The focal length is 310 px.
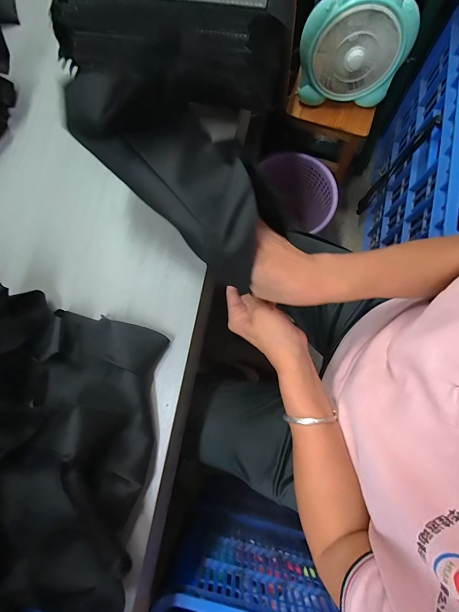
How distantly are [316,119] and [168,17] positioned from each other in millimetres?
573

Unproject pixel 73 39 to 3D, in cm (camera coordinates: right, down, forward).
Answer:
(-19.2, -32.8, 38.9)

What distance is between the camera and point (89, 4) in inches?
13.52

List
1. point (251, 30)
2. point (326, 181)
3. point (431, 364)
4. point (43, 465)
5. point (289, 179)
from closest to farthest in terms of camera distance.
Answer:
point (431, 364) → point (43, 465) → point (251, 30) → point (326, 181) → point (289, 179)

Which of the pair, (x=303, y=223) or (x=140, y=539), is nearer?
(x=140, y=539)

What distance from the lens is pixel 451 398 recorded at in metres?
0.236

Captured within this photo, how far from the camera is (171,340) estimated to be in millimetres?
419

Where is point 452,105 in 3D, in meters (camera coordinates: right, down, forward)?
(0.484, -0.435, 0.669)

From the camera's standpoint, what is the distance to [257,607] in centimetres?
48.9

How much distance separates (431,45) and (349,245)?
1.963ft

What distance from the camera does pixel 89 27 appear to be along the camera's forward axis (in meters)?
0.366

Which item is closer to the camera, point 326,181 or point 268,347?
point 268,347

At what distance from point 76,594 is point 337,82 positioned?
103.2 centimetres

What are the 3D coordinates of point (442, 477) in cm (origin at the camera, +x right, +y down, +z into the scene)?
(14.5, 11.7, 21.0)

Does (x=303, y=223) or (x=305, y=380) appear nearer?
(x=305, y=380)

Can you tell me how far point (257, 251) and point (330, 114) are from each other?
69.4 centimetres

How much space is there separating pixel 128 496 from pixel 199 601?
27.3cm

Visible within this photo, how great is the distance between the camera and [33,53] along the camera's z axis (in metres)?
0.499

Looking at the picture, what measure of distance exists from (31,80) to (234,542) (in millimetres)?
941

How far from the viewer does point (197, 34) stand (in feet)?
1.186

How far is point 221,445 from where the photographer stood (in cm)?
48.7

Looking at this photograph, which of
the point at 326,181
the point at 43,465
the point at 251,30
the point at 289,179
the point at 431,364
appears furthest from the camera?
the point at 289,179

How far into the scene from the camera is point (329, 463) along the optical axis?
33.0 cm
